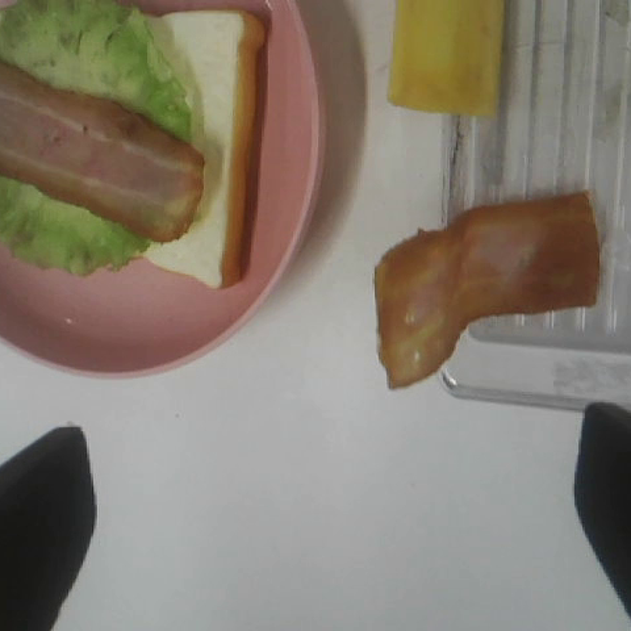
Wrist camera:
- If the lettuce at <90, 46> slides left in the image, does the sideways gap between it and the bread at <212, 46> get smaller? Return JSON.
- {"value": "no"}
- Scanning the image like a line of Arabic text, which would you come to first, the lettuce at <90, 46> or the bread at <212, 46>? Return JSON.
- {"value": "the bread"}
